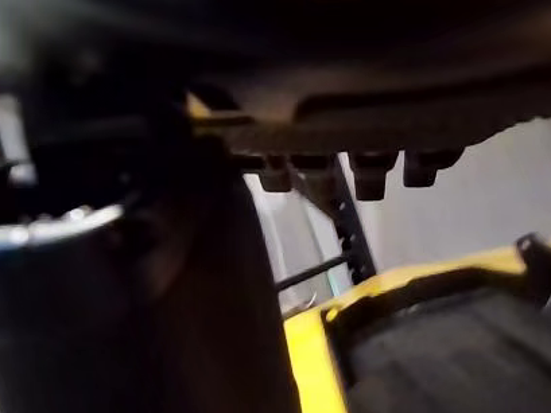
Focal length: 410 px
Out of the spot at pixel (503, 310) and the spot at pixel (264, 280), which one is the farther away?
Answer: spot at pixel (503, 310)
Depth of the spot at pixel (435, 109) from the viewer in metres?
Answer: 0.061
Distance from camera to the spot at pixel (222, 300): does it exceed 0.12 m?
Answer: no
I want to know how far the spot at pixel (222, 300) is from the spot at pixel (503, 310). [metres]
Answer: 0.214
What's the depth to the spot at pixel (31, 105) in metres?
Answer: 0.062
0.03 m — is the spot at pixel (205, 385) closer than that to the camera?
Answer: no
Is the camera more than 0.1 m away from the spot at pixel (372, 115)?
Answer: no
